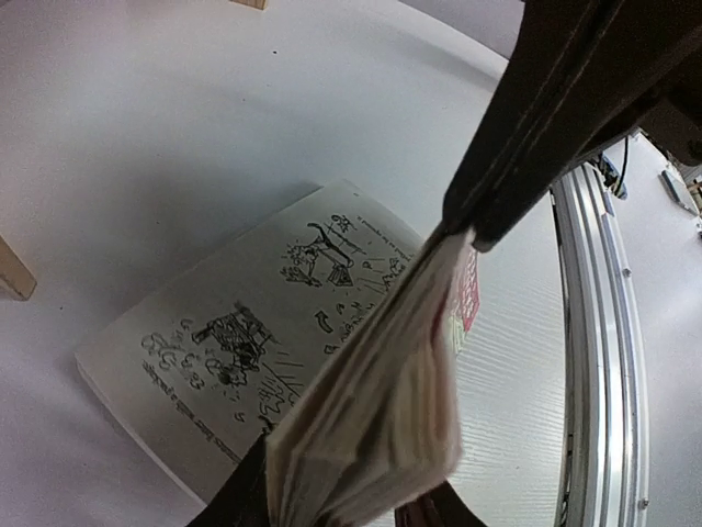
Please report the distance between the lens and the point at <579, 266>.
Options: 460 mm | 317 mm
317 mm
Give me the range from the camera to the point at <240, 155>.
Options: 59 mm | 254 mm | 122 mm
254 mm
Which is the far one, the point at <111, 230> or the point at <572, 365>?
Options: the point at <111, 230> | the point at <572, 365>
the point at <572, 365>
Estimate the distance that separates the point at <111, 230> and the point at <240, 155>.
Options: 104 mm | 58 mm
104 mm
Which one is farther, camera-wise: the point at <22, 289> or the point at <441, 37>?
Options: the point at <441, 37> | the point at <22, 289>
the point at <441, 37>
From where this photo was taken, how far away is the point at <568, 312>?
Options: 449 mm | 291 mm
291 mm
